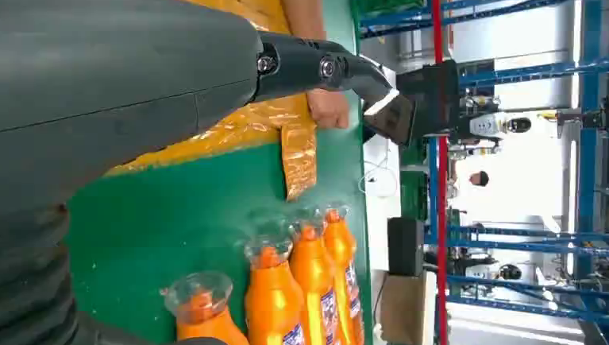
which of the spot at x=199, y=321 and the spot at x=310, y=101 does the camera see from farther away the spot at x=310, y=101
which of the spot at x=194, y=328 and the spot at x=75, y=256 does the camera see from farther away the spot at x=194, y=328
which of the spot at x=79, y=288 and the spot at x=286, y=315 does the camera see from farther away the spot at x=286, y=315
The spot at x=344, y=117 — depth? approximately 0.619 m
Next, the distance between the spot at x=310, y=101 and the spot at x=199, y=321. approximately 0.390 m
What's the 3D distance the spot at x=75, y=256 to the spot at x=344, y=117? approximately 0.472 m
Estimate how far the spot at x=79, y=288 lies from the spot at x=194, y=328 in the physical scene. approximately 0.107 m
